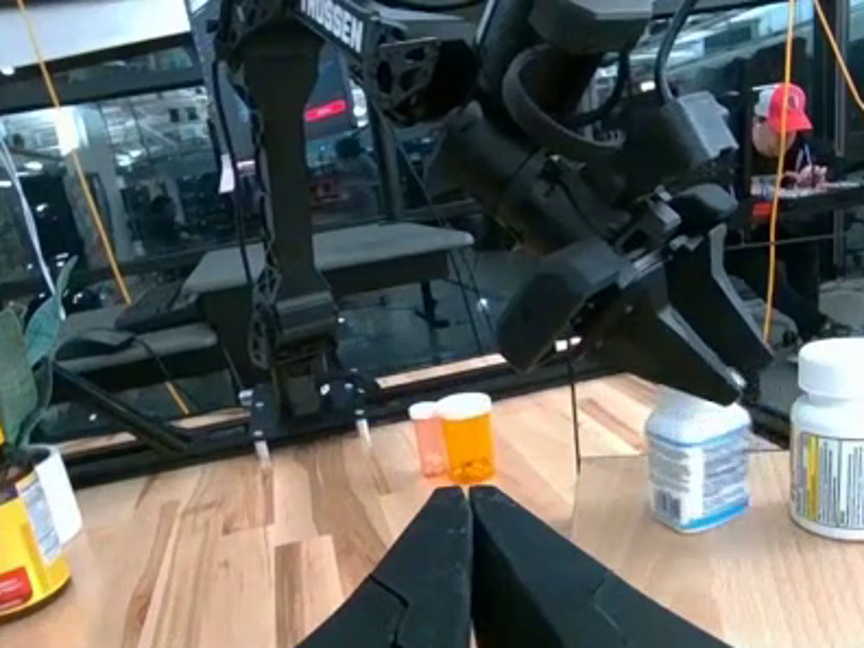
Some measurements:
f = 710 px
Looking at this frame, how far are the fingertips from the white bottle located at (847,411)?
Answer: 30.4 centimetres
